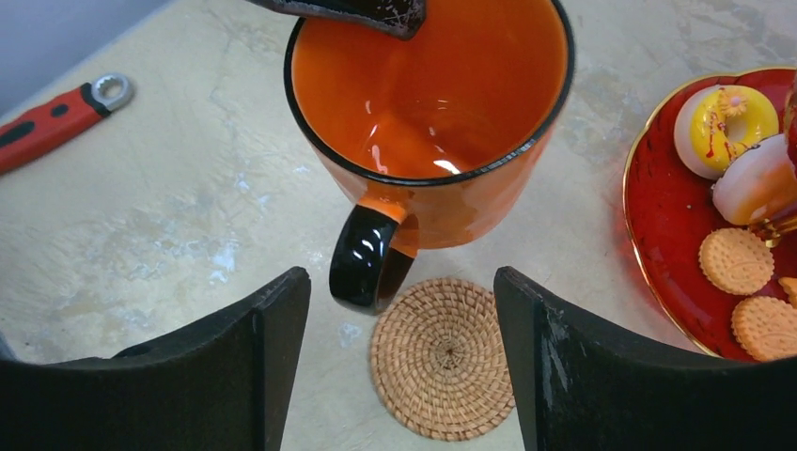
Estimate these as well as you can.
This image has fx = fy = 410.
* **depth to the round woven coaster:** 28.2 cm.
